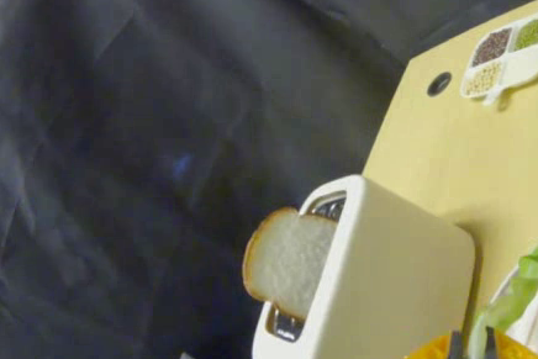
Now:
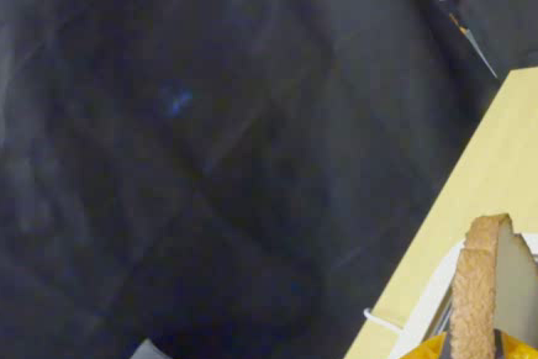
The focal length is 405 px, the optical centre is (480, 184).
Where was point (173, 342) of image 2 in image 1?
[205, 350]
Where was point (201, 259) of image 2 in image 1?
[210, 275]
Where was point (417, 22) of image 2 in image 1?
[321, 43]
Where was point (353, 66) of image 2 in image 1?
[280, 92]
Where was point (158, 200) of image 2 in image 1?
[163, 235]
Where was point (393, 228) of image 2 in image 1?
hidden
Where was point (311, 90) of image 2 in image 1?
[254, 121]
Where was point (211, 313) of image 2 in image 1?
[231, 319]
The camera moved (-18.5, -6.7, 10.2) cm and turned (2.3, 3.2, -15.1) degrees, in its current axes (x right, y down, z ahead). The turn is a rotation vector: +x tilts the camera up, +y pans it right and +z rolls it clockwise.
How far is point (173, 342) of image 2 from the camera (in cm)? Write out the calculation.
Same point in image 1: (205, 350)
Lens distortion: too large to triangulate
Depth: about 57.7 cm
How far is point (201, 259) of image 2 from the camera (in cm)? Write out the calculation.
Same point in image 1: (210, 275)
Lens distortion: too large to triangulate
Depth: about 60.4 cm
